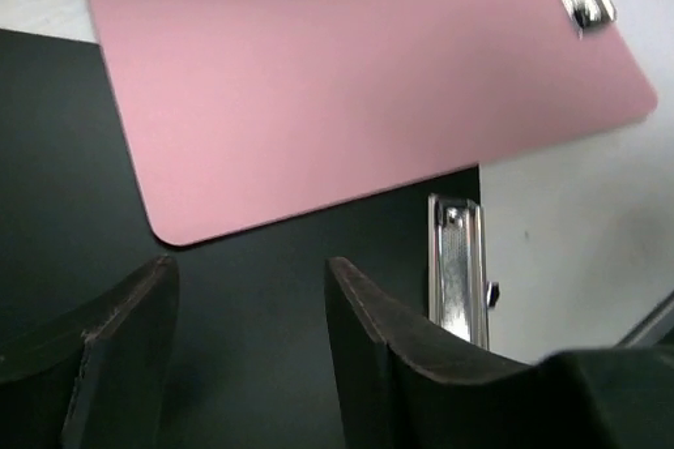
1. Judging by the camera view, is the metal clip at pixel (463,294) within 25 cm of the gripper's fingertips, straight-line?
Yes.
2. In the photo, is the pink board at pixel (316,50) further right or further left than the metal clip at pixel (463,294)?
Left.
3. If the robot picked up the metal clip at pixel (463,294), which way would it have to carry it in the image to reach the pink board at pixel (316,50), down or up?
Up.
